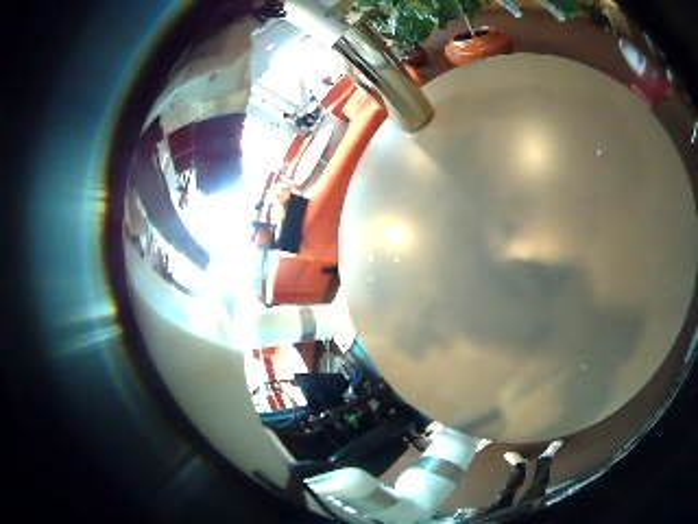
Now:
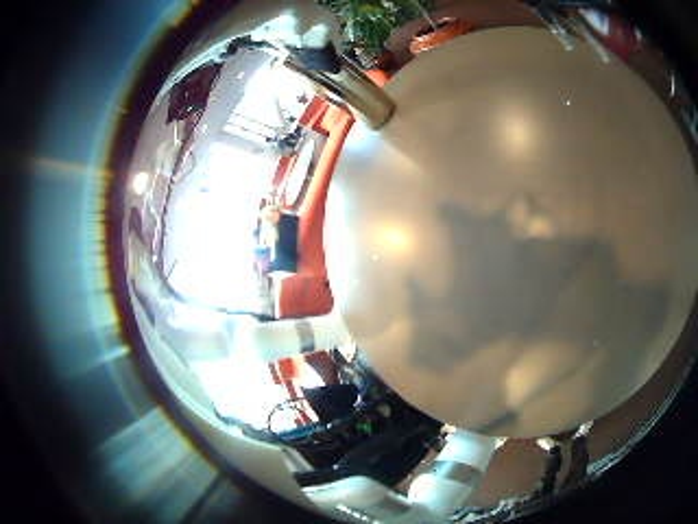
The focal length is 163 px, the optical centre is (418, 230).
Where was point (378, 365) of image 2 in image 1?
[378, 362]
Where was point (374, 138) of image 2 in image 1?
[407, 141]
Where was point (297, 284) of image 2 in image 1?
[296, 266]
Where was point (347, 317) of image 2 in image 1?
[354, 311]
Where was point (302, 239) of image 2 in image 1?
[308, 222]
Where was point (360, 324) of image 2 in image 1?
[366, 319]
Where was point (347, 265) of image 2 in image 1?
[363, 260]
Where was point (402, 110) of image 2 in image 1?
[440, 118]
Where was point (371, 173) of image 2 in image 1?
[401, 176]
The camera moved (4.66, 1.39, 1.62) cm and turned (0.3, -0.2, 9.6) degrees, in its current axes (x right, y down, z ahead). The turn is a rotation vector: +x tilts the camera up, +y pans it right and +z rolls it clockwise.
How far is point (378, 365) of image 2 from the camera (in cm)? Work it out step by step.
Match in image 1: (378, 362)
Lens distortion: too large to triangulate
Estimated depth ≈ 26.1 cm
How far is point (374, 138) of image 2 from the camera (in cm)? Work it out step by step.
Match in image 1: (407, 141)
Lens distortion: too large to triangulate
Estimated depth ≈ 37.2 cm
